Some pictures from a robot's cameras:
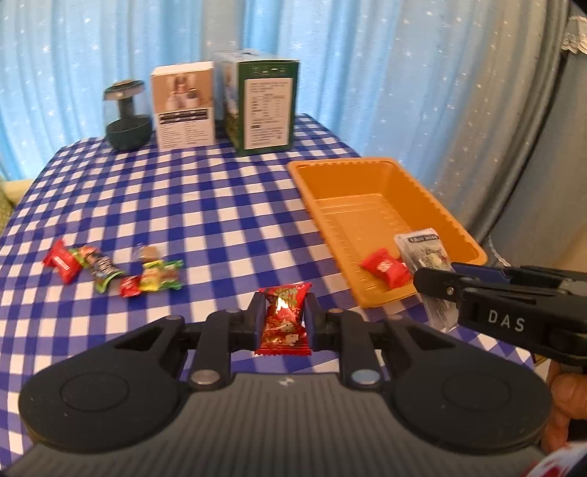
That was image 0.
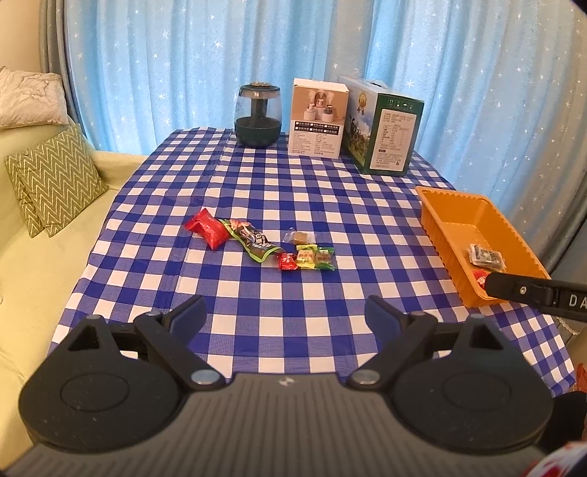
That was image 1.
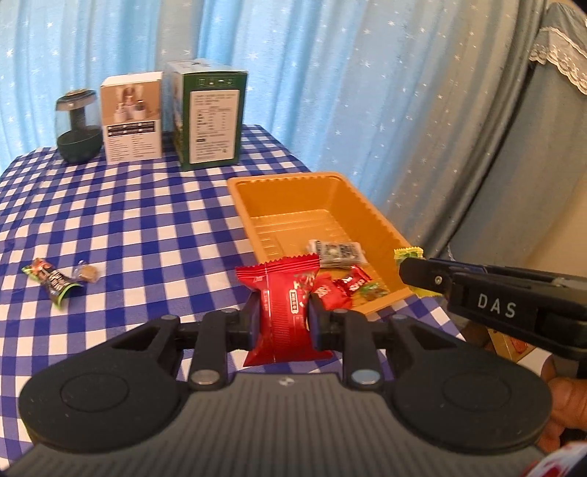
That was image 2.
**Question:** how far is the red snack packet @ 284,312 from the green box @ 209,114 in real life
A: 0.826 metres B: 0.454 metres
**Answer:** B

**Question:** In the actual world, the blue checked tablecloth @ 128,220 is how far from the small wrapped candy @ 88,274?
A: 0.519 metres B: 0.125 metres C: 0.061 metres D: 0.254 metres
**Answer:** B

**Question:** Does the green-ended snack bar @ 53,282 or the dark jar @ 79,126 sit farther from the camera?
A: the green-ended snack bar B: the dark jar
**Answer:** B

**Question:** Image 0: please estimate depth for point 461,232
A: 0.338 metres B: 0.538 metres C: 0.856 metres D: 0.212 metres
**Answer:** A

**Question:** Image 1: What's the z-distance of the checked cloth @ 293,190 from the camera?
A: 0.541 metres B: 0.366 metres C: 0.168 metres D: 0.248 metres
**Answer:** A

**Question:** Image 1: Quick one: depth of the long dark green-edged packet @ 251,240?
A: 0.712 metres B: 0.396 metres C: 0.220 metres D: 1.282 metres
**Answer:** B

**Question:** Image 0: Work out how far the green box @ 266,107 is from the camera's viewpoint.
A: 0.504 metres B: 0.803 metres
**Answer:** A

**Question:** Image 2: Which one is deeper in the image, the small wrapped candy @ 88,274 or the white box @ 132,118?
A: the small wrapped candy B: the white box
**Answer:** B

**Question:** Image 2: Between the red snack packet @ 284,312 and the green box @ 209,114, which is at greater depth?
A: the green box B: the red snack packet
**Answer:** A

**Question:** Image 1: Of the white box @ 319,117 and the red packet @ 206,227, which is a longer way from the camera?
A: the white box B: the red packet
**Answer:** A

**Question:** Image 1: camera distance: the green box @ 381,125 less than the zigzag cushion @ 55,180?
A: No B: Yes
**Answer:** B

